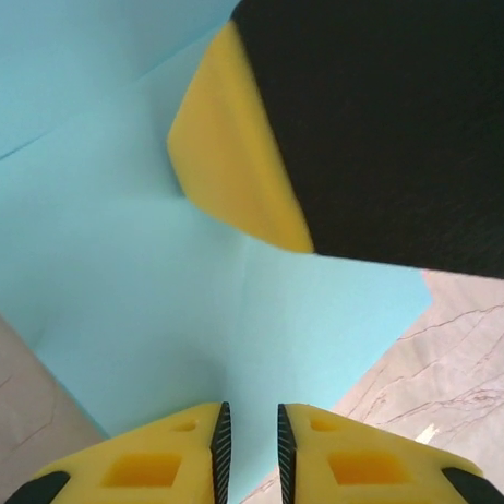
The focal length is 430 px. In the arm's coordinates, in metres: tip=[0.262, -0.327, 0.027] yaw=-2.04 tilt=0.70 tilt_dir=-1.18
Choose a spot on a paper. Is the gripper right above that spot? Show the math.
Paper: at (155, 310)
Where the gripper would land: (234, 414)
Error right in the picture: about -0.018 m
Error up in the picture: about 0.025 m
Picture right, in the arm's axes = (cos(yaw), sin(yaw)) = (cos(-2.04), sin(-2.04)) = (-0.452, -0.892)
Picture up, in the arm's axes = (-sin(yaw), cos(yaw)) = (0.892, -0.452)
Move = error right * picture right + error up * picture up = -0.018 * (-0.452, -0.892) + 0.025 * (0.892, -0.452) = (0.030, 0.005) m
Target = tip + move = (0.262, -0.327) + (0.030, 0.005) = (0.292, -0.322) m
Distance to move = sqrt(0.030^2 + 0.005^2) = 0.030 m
Lined up (within 0.02 m)? 0.030 >= 0.02, so no
